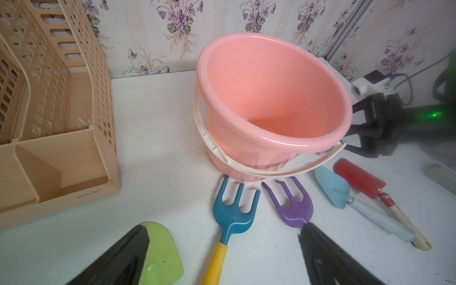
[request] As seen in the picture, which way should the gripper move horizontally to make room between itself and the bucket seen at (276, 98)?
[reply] Left.
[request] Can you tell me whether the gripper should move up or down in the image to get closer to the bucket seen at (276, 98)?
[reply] Up.
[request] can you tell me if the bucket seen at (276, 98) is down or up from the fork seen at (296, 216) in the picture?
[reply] Up.
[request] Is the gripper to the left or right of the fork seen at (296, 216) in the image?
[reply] Left.
